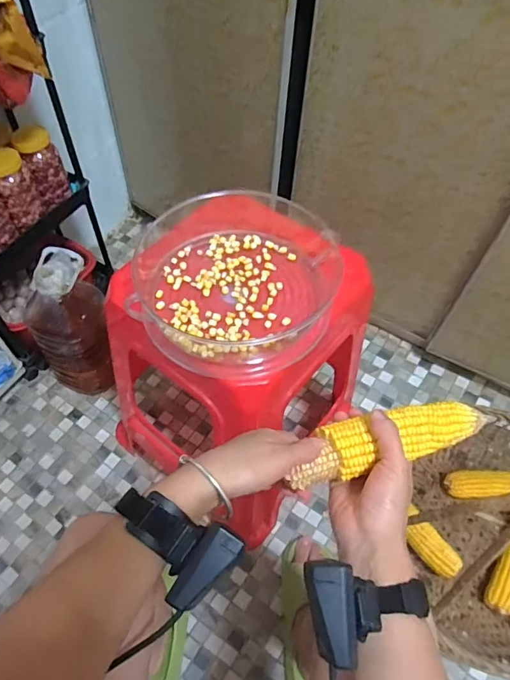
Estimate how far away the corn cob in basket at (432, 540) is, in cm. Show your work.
Edges: (408, 512), (461, 572)
True span ≈ 13.8 cm
Span in pixels = sqrt((461 - 408)^2 + (572 - 512)^2) = 80 px
Focal length ≈ 470 px
Distance = focal length * true span / span in pixels = 470 * 13.8 / 80 = 81.1 cm
